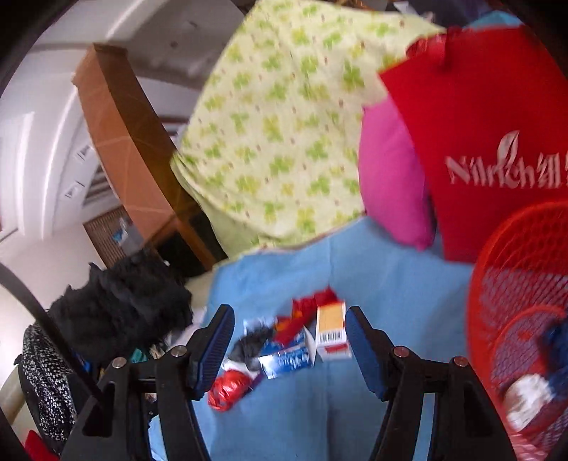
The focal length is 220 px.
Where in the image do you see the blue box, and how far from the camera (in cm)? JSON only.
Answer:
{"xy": [287, 358], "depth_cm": 32.2}

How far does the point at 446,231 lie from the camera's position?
0.276m

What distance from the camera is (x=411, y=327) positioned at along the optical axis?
267 millimetres

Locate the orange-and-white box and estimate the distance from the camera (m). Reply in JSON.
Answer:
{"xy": [332, 333], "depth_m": 0.290}

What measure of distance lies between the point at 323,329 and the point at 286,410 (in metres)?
0.139

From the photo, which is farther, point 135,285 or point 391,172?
point 135,285

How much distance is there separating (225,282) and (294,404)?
0.624 metres

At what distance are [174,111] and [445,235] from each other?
160.57 inches

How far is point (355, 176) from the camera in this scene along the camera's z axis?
88.4 cm

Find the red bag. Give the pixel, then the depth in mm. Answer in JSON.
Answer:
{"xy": [229, 388], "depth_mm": 309}

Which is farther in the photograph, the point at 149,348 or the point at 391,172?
the point at 149,348

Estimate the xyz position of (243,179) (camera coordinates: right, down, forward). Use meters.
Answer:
(-0.226, -0.369, 1.080)

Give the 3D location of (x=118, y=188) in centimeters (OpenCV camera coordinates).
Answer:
(-111.1, -40.3, 107.3)

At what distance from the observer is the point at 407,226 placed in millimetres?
411

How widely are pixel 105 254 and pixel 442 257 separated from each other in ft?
16.582

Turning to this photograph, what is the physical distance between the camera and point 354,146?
2.601 ft

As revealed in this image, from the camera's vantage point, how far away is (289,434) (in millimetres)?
217

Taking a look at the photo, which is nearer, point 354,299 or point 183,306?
point 354,299

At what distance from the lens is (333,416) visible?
0.213 metres

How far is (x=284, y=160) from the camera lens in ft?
3.301

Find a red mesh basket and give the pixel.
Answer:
(514, 301)
